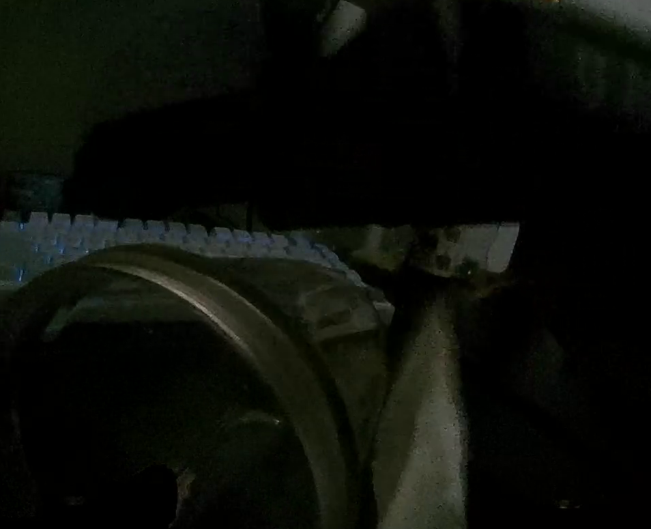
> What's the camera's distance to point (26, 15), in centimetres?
about 42.4 cm
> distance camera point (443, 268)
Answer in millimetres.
about 637 mm
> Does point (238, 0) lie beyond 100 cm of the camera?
nope
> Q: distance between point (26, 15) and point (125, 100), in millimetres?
about 153 mm
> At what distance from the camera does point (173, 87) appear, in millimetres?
about 538 mm
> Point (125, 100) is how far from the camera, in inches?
about 20.2 in
